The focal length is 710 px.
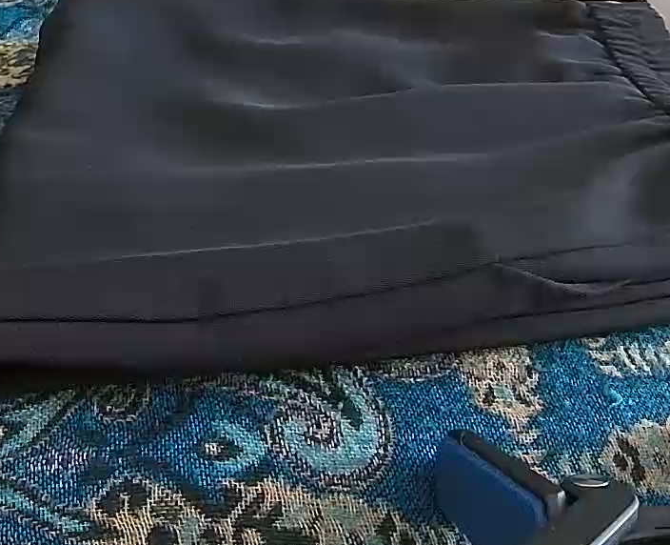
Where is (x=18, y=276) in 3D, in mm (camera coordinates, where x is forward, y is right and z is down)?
(155, -74, 1)

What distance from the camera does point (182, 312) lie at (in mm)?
157

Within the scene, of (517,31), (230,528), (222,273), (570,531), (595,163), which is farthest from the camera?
(517,31)

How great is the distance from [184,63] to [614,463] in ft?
0.683

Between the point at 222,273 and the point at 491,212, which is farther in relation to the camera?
the point at 491,212

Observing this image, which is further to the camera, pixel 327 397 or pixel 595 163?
pixel 595 163

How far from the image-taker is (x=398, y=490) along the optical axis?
0.501 feet

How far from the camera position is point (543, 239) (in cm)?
18.0

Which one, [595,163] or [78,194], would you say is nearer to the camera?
[78,194]

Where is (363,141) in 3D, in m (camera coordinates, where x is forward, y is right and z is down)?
(0.228, 0.010, -0.042)

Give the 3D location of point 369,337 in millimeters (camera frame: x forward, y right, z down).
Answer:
(169, 8, 15)

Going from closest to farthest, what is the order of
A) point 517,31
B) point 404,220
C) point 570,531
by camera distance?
point 570,531 → point 404,220 → point 517,31

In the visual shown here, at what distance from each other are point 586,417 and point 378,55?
0.547 ft

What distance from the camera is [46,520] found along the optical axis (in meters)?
0.135

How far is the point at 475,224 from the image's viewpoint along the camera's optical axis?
0.587ft

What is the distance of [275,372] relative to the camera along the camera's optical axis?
172 millimetres

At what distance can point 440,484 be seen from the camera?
0.145 m

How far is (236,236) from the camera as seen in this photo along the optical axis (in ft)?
0.583

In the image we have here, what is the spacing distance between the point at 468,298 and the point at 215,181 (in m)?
0.078

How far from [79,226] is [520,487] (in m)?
0.125

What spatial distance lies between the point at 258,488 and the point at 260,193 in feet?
0.269

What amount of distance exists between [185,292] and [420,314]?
0.056m

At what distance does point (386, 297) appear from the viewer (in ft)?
0.549
